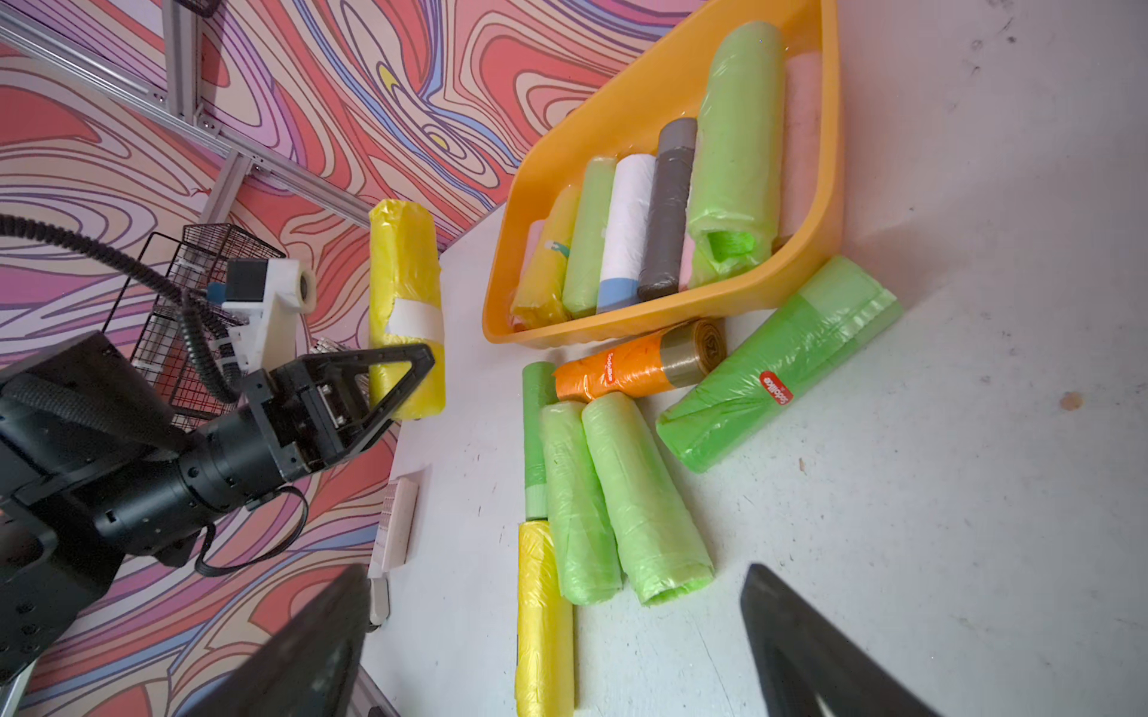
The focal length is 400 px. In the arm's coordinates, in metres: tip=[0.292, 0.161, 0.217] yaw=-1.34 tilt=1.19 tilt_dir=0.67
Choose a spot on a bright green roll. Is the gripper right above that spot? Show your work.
Bright green roll: at (736, 143)
Spot straight below the gripper: (839, 606)
Offset right in the image ≈ 0.045 m (measured parallel to the ground, though from here the point appears left of the landing spot)
Offset up in the image ≈ 0.224 m
Image right, in the arm's axes = (cos(yaw), sin(yaw)) = (cos(-1.34), sin(-1.34)) = (0.229, -0.973)
Image up, in the arm's axes = (-sin(yaw), cos(yaw)) = (0.973, 0.229)
Move = offset right · image right + offset up · image up = 0.045 · (0.229, -0.973) + 0.224 · (0.973, 0.229) = (0.228, 0.008) m
New position = tip + move = (0.292, 0.161) + (0.228, 0.008) = (0.520, 0.169) m
Length of the move = √(0.228² + 0.008²) = 0.228 m
Lined up (within 0.02 m)? 0.228 ≥ 0.02, so no
